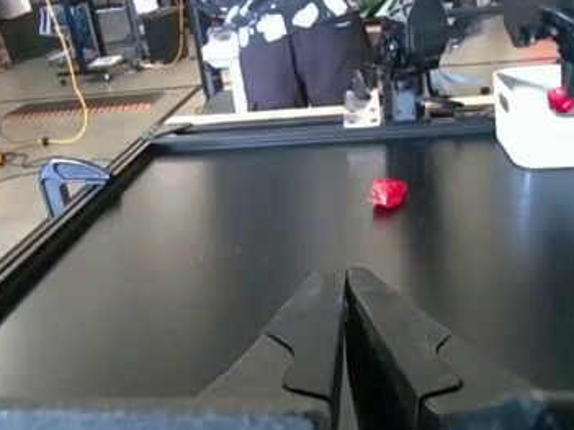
Operator: In this picture, how far from the camera is the spot at [496, 205]?
Robot: 50 cm
Operator: From the viewpoint of this shot, is the spot at [48, 141] under 500 cm away?
Robot: Yep
Operator: How far into the scene is the spot at [306, 308], counting from the camera?
Robot: 8 cm
Operator: What is the direct line distance between the spot at [48, 141] and the spot at [306, 308]?
Robot: 381 cm
Operator: For the log: distance between the spot at [329, 326] and the spot at [496, 205]?
Robot: 46 cm
